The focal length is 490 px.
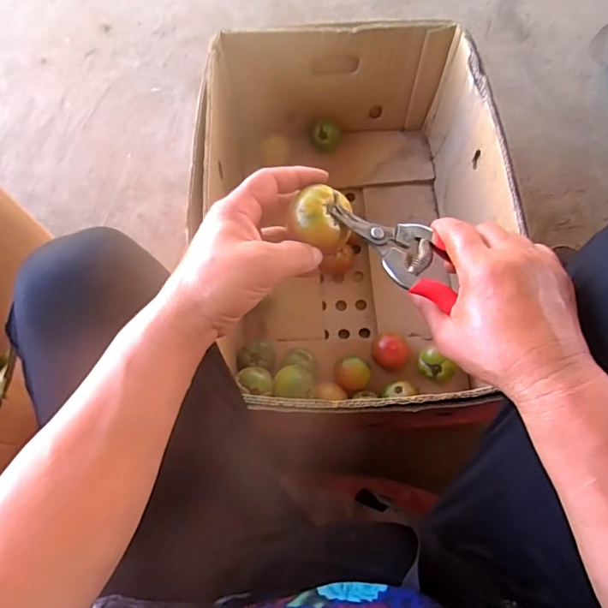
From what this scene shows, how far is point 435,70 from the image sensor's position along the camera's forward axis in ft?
2.379

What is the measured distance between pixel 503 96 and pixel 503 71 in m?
0.071

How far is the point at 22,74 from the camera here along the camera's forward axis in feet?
3.122

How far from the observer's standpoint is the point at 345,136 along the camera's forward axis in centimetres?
85.3

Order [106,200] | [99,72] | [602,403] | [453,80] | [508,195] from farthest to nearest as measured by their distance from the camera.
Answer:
[99,72] → [106,200] → [453,80] → [508,195] → [602,403]

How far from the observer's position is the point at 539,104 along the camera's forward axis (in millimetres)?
881

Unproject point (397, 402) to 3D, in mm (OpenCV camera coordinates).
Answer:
(92, 97, 479)

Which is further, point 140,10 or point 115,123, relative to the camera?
point 140,10

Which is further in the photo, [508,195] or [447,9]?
[447,9]

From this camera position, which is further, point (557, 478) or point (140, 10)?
point (140, 10)

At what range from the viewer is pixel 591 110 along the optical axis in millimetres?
876

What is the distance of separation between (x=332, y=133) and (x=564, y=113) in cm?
43.0

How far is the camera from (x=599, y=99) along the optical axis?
88.6cm

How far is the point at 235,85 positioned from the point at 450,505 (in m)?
0.622

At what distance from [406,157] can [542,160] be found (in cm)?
23.6

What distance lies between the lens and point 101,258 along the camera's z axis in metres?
0.350

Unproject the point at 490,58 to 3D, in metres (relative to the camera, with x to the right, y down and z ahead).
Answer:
(0.347, -0.457, 0.911)

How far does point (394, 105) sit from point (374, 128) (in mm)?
54

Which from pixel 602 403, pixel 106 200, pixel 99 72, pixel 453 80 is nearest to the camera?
pixel 602 403

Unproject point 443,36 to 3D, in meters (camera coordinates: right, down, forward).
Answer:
(0.191, -0.367, 0.670)

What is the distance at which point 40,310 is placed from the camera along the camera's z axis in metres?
0.329

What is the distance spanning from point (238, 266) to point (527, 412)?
0.192 metres

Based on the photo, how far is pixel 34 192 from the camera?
33.27 inches
